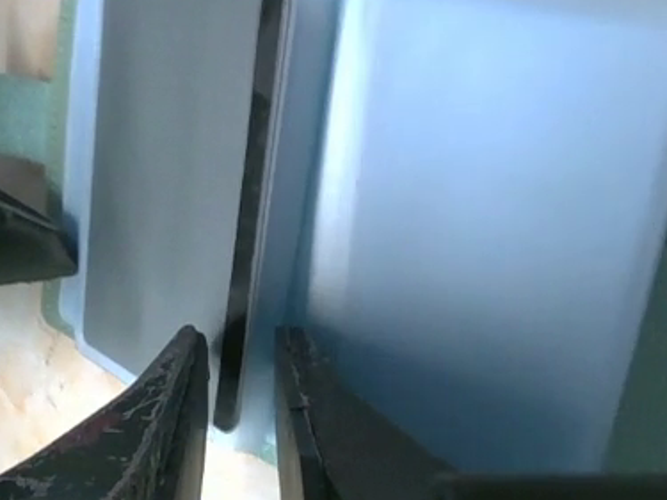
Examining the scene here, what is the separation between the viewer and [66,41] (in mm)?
176

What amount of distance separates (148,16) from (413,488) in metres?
0.113

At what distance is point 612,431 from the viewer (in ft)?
0.360

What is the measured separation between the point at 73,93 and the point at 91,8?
0.021 metres

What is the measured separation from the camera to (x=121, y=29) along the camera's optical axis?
0.159m

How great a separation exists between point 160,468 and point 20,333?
0.466ft

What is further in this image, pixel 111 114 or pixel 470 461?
pixel 111 114

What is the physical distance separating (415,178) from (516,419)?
3.9 centimetres

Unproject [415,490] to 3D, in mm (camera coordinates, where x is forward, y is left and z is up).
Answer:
(76, -8, -23)

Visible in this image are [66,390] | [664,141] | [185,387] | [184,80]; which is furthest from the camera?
[66,390]

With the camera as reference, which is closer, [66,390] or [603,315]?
[603,315]

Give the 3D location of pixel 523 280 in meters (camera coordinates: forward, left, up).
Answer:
(0.113, -0.027, -0.004)

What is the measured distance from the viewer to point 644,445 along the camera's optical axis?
11.1 cm

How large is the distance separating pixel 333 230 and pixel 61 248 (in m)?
0.080

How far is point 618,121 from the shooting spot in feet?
0.336

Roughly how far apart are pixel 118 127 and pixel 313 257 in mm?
58

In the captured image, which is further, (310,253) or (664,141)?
(310,253)

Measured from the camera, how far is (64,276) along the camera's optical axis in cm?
18.6

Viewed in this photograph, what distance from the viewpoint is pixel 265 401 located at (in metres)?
0.150

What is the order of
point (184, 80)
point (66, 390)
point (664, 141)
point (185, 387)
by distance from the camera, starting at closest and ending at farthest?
point (664, 141)
point (185, 387)
point (184, 80)
point (66, 390)

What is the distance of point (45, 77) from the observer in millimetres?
195

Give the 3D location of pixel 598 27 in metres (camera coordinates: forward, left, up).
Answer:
(0.102, -0.034, 0.029)

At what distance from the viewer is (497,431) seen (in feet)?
0.393
